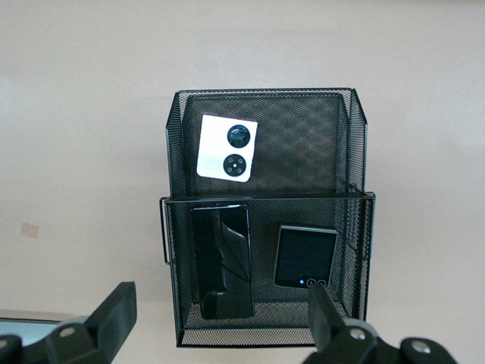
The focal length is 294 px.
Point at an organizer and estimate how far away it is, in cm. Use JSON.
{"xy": [264, 198], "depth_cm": 34.1}
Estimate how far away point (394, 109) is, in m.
0.47
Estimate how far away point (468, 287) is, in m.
0.53
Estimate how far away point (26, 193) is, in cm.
50.1
